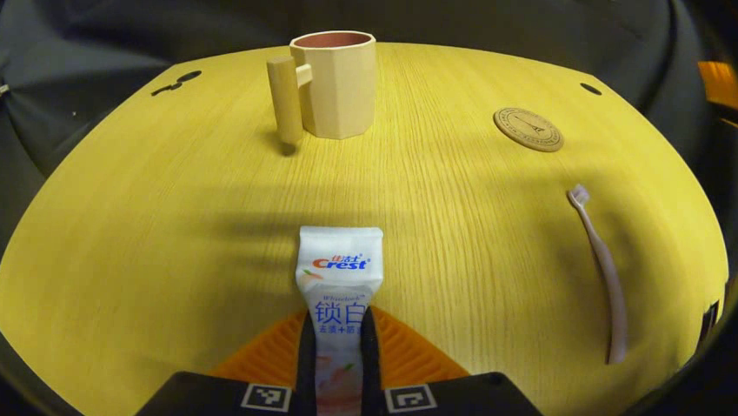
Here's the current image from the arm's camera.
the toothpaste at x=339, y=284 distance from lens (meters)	0.139
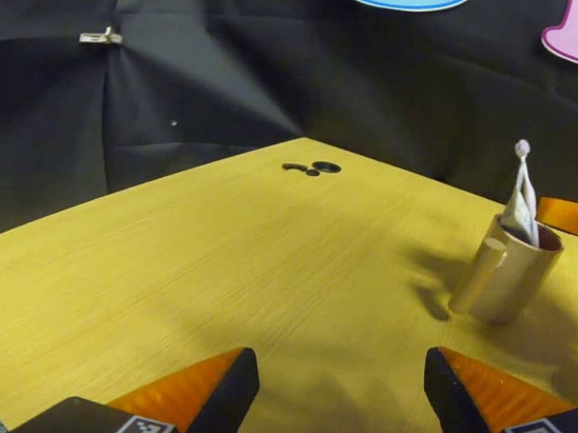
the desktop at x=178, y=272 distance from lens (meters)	0.295
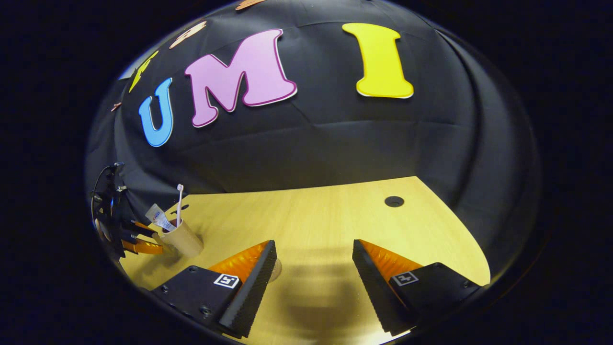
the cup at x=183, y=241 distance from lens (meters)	0.249
